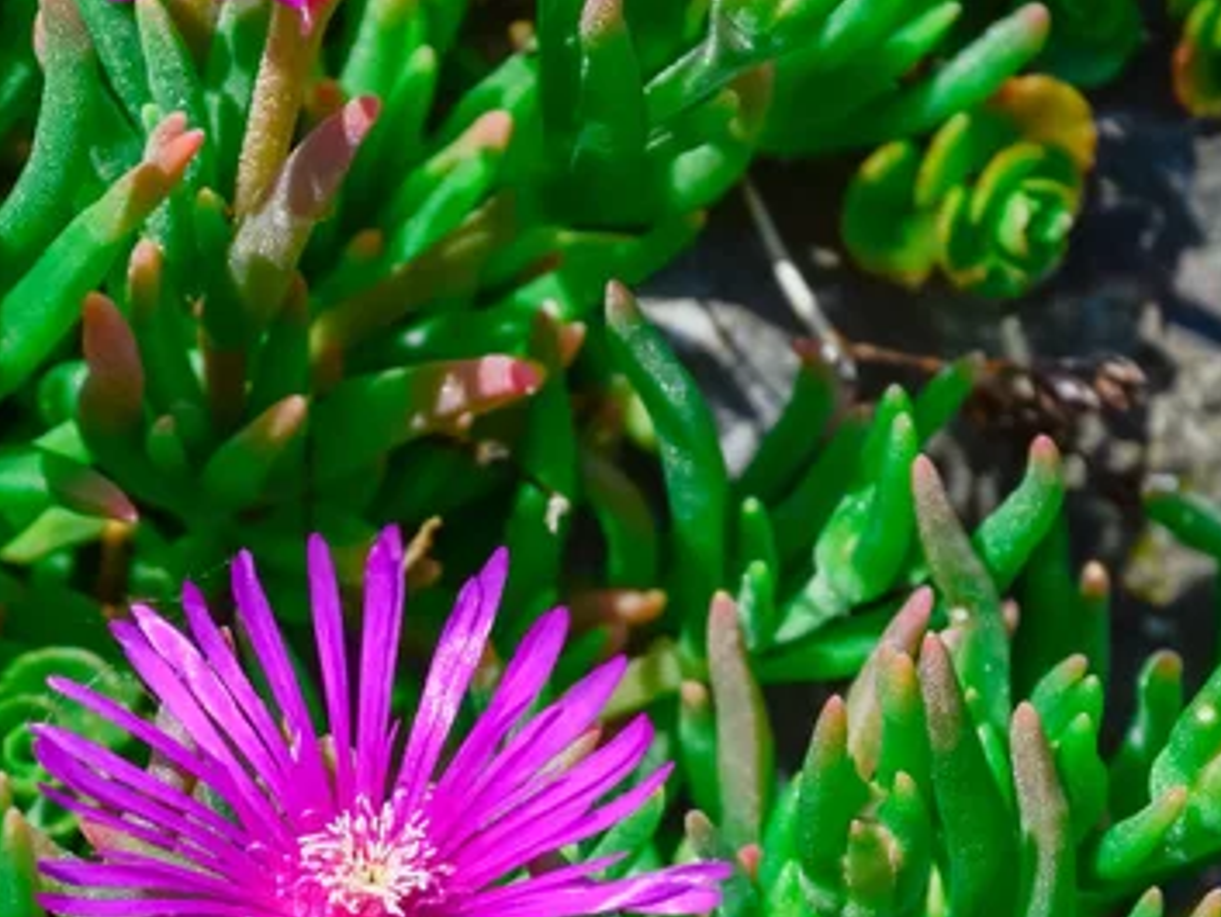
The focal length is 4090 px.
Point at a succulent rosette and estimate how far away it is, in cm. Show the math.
Location: (977, 192)
Endpoints: (856, 261), (1094, 126)
Size in pixels = √((1094 - 856)² + (261 - 126)²) = 274 px
Real size ≈ 2.2 cm
Distance from the camera = focal length × real size / size in pixels = 4090 × 2.2 / 274 = 32.8 cm
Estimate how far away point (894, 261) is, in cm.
32.8
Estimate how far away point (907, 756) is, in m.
0.269
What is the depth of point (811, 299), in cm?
32.6
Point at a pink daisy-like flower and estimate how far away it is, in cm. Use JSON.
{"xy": [368, 856], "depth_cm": 26.4}
